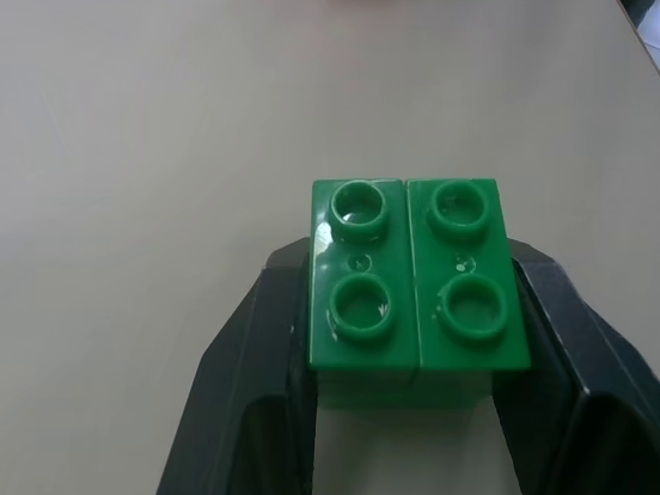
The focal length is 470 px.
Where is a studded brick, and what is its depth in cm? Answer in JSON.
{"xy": [417, 275], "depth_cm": 7.3}
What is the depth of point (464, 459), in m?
0.084
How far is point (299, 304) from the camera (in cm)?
7.2
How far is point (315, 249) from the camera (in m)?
0.077
